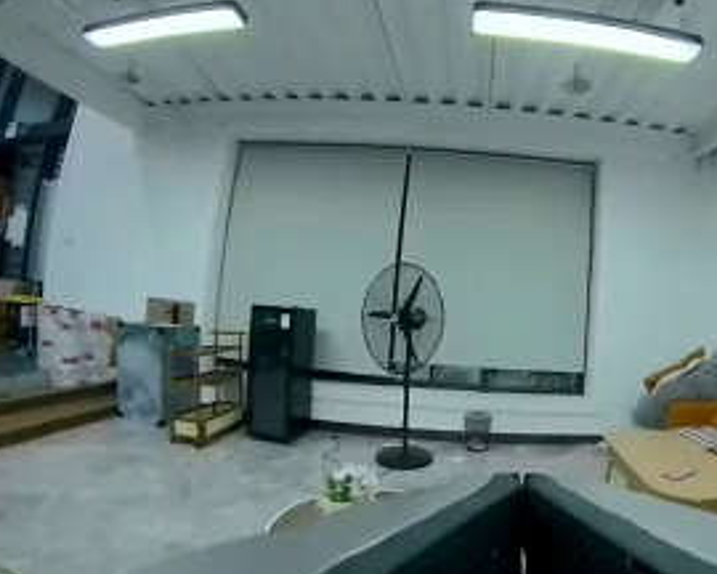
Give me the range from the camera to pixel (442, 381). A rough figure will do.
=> approximately 12 ft
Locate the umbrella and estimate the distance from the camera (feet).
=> umbrella not found
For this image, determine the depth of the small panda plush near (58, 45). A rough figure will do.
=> no small panda plush visible
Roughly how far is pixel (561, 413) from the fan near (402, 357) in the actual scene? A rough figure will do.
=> approximately 5 ft
